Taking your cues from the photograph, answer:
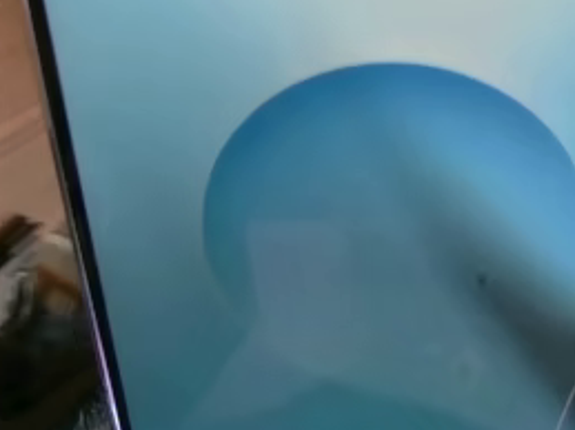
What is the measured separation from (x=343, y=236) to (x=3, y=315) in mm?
599

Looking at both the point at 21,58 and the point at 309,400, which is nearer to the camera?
the point at 309,400

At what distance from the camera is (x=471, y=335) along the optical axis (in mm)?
84

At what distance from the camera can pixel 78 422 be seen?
86 millimetres

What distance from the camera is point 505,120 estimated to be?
0.07 m

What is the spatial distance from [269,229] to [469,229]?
2.2cm

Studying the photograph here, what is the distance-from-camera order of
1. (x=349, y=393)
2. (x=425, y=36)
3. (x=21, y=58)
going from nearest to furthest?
(x=425, y=36) < (x=349, y=393) < (x=21, y=58)

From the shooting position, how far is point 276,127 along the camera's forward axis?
75 mm

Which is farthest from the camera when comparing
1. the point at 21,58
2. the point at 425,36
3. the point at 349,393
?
the point at 21,58

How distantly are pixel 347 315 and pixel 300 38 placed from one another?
33 millimetres

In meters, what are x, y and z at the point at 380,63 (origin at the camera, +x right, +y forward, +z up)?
(0.009, 0.070, 0.015)

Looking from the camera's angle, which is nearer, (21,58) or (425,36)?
(425,36)

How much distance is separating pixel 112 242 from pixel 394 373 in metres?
0.04

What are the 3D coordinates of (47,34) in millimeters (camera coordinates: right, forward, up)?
(-23, 73, 18)

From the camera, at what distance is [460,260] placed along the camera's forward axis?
79 mm

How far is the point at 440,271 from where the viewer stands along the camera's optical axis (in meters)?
0.08

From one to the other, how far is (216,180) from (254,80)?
12mm

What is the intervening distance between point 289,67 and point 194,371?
40 millimetres

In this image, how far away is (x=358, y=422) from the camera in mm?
92

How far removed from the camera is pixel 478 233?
7.7 cm

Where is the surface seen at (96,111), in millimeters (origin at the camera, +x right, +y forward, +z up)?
(-19, 77, 11)

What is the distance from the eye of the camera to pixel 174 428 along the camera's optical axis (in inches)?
3.78
